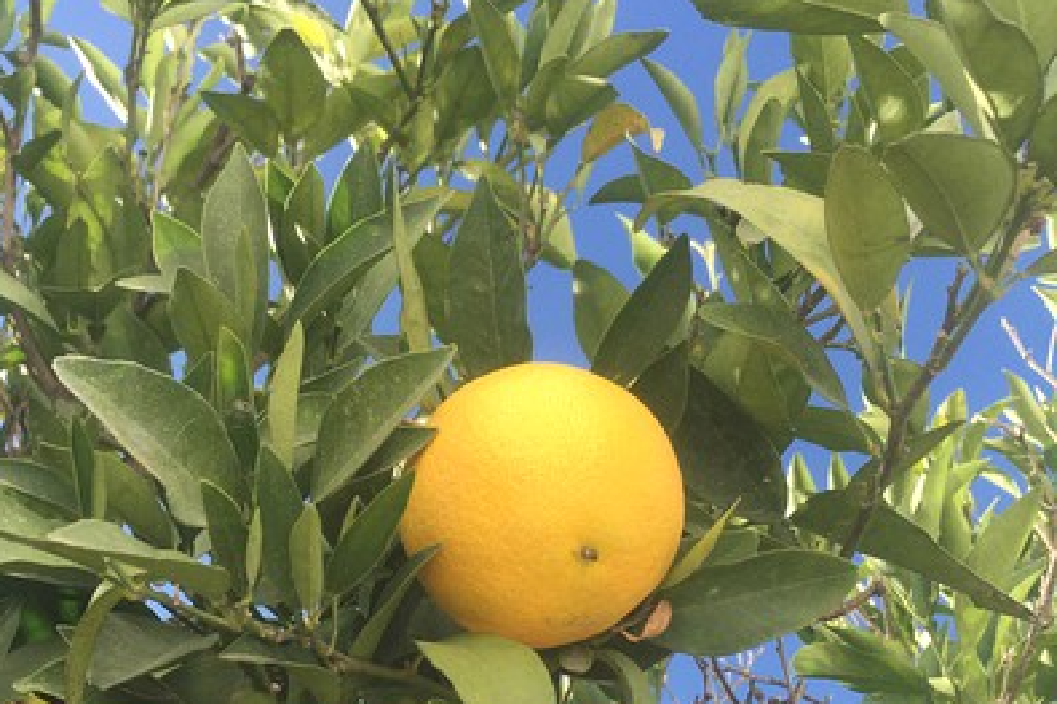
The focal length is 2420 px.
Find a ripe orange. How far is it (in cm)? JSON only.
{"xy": [544, 504], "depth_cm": 70.5}
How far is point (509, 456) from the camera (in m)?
0.710
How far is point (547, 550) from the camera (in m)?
0.706
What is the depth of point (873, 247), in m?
0.730
